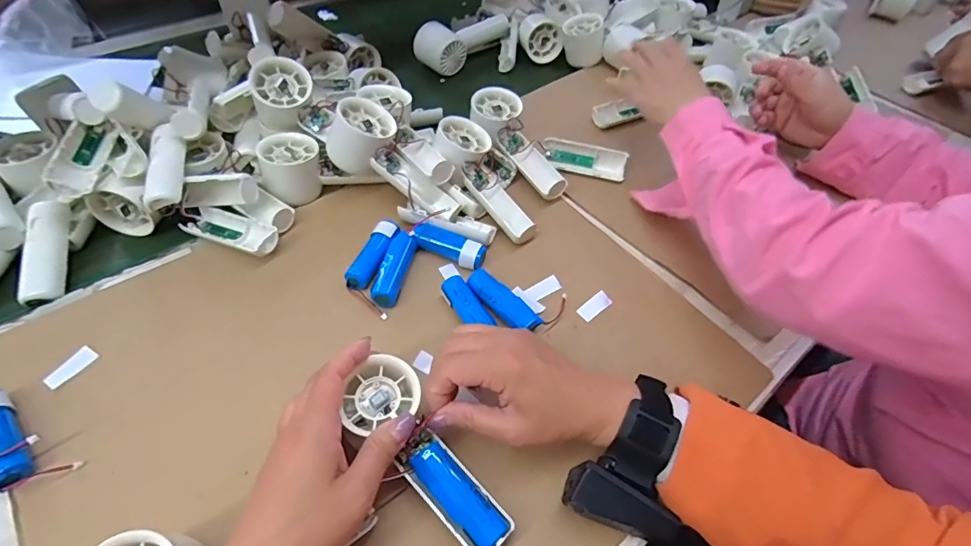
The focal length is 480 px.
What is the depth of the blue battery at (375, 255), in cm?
45.3
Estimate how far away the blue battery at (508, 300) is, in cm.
43.0
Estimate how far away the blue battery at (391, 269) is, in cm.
44.7
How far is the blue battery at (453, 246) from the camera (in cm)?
46.2
